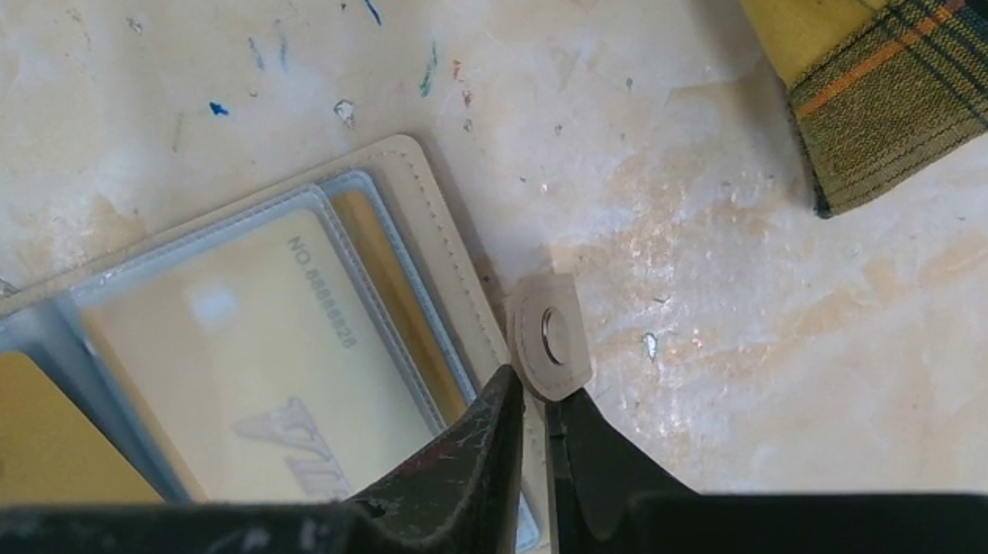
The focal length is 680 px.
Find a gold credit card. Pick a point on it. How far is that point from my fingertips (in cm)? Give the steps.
Where the fingertips would meet: at (535, 378), depth: about 14.9 cm
Gold credit card: at (241, 346), depth: about 14.2 cm
Forward = object depth - fingertip depth = 14.2 - 14.9 = -0.7 cm
Right of the fingertips: about -6.2 cm
Down from the fingertips: about -0.7 cm
Straight-line distance = sqrt(forward^2 + right^2 + down^2) = sqrt((-0.7)^2 + (-6.2)^2 + (-0.7)^2) = 6.3 cm
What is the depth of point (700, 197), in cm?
15.3
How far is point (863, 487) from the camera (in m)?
0.17
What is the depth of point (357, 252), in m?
0.14
